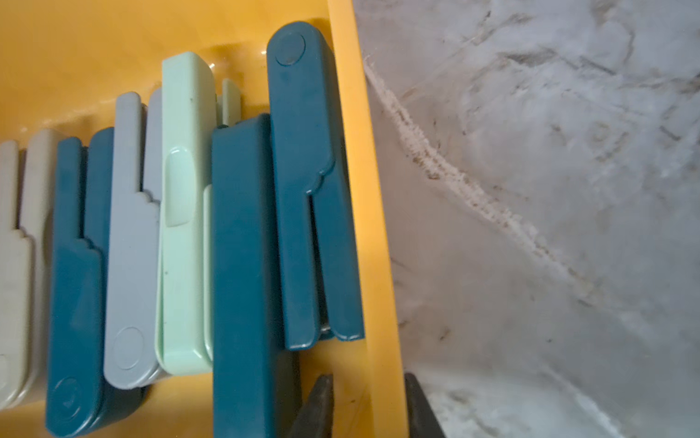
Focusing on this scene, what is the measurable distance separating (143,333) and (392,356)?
0.391 feet

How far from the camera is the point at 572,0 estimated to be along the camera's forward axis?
0.483ft

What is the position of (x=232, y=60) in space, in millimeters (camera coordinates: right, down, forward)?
(-67, -86, 183)

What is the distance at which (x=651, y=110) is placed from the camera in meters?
0.128

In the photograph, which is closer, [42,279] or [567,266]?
[567,266]

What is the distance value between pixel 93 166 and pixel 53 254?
4.4cm

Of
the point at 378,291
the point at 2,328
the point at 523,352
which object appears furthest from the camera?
the point at 2,328

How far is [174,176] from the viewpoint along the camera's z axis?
14.7cm

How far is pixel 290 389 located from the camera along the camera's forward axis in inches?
4.88

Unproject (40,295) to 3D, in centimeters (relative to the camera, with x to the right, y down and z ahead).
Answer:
(-15.3, 3.5, 16.3)

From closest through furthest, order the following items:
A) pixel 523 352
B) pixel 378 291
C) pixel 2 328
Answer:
pixel 378 291, pixel 523 352, pixel 2 328

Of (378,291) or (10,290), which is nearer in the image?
(378,291)

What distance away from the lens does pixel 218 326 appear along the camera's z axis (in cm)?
12.7

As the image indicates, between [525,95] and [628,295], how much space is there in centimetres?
9.2

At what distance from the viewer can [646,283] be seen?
0.385 feet

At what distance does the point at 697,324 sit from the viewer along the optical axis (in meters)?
0.110

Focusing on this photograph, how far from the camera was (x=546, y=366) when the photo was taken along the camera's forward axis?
12.2 centimetres

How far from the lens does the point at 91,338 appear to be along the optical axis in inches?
5.75

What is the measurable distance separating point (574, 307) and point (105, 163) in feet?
0.752

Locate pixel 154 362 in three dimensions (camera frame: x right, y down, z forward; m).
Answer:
(-0.082, 0.056, 0.137)

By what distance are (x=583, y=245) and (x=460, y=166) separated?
61mm

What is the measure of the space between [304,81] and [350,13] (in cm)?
5.0
